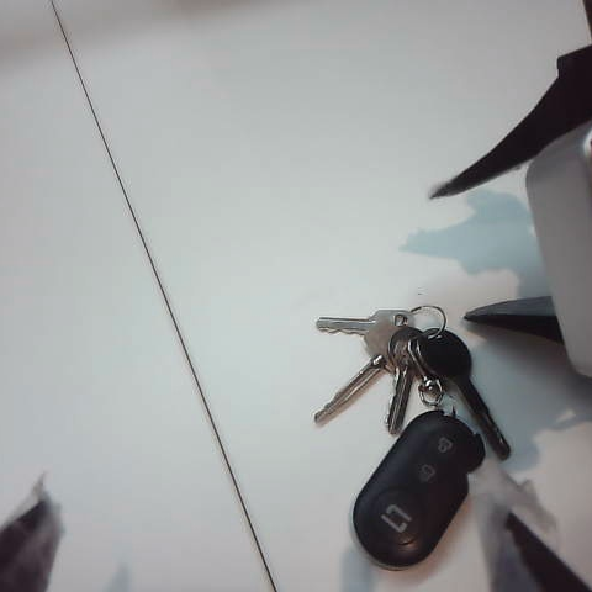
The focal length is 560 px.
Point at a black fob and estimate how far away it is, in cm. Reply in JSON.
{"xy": [415, 501], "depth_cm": 22.3}
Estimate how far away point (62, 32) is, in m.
0.449
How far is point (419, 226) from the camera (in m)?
0.320
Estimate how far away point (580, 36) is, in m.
0.411
